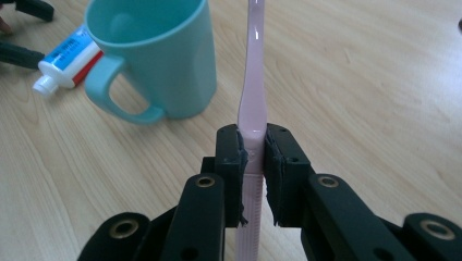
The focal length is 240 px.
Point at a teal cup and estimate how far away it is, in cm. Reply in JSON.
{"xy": [166, 53], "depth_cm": 15.0}
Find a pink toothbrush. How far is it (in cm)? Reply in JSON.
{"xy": [251, 233], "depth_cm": 10.6}
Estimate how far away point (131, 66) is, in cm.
15.5
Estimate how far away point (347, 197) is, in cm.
6.4
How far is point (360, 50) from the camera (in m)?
0.251
